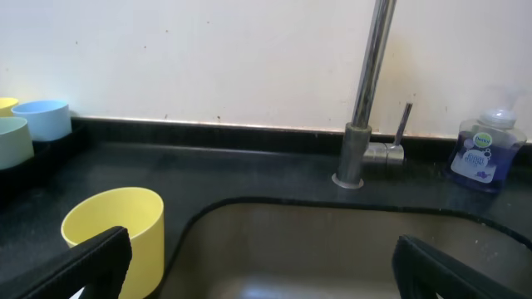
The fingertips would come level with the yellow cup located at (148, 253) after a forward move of 6.2 cm.
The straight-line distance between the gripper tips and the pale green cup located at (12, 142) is 42.7 cm.
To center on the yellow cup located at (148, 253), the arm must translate left.
